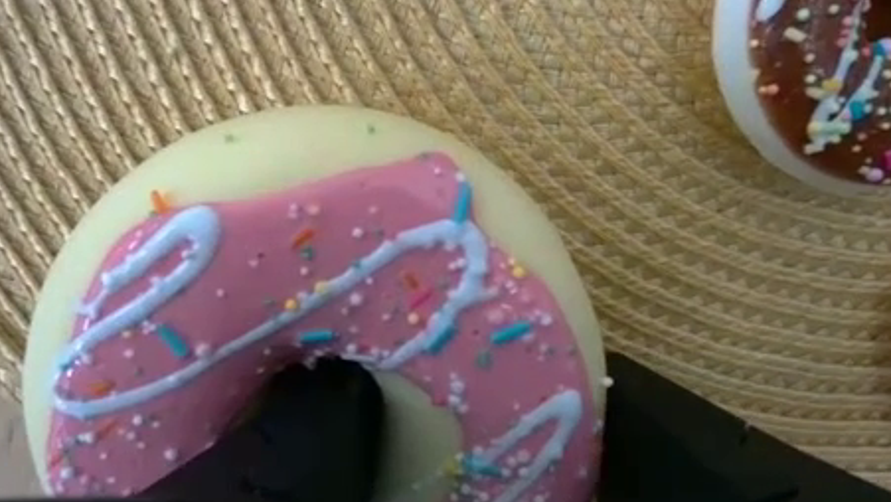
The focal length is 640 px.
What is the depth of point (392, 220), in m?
0.074
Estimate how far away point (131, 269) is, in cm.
7.4
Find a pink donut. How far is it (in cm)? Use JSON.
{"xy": [321, 325], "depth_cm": 7.7}
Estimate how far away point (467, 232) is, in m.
0.075
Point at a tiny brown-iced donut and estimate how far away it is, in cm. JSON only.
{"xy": [884, 16], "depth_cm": 8.8}
